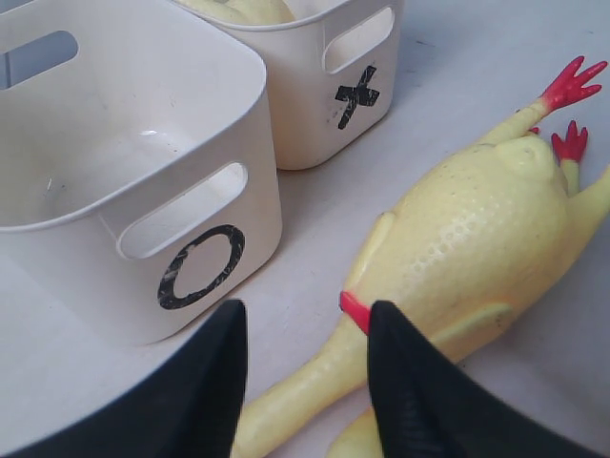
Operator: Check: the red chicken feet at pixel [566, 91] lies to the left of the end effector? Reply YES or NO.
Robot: NO
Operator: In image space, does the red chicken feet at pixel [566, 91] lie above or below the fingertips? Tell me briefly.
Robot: In the image, the red chicken feet at pixel [566, 91] is above the fingertips.
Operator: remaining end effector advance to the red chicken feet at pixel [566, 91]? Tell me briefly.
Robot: Roughly 8.0 inches.
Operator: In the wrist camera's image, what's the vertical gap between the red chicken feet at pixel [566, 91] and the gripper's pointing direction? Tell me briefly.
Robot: You need 1.4 inches up.
